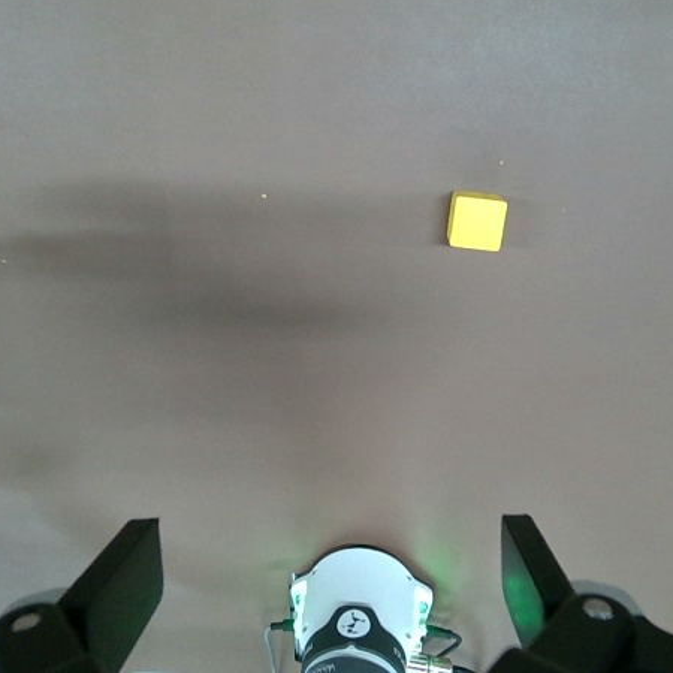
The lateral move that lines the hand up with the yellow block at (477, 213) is 11.8 cm to the right.
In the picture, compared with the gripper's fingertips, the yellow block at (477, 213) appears higher.
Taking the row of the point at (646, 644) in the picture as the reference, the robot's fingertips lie above it.
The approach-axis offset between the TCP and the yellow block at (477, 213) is 40.9 cm.
